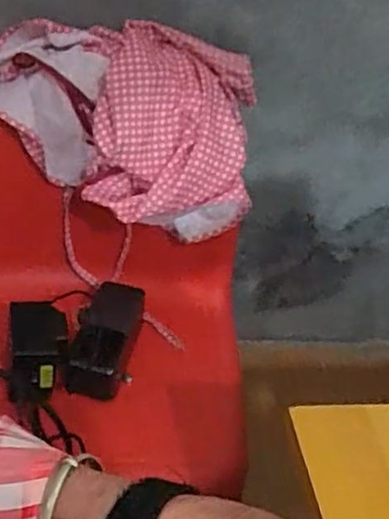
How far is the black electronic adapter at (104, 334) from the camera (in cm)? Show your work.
Endpoints: (121, 283), (87, 397)
True size ≈ 13.1 cm
Apparent size = √((121 − 87)² + (397 − 283)²) = 119 px
Focal length ≈ 630 px
Distance = focal length × true size ÷ apparent size = 630 × 13.1 ÷ 119 = 69.4 cm
